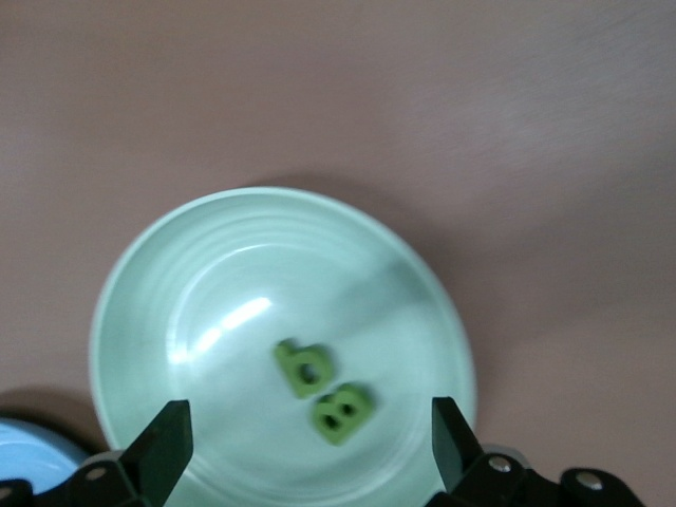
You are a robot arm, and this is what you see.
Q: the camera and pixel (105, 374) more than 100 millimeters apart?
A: Yes
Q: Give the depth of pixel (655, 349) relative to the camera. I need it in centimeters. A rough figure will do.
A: 19
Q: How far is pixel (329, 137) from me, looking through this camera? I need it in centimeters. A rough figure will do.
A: 21
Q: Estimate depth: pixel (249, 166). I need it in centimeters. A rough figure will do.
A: 22
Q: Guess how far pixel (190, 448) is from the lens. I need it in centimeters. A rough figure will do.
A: 15
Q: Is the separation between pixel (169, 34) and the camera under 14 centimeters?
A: No
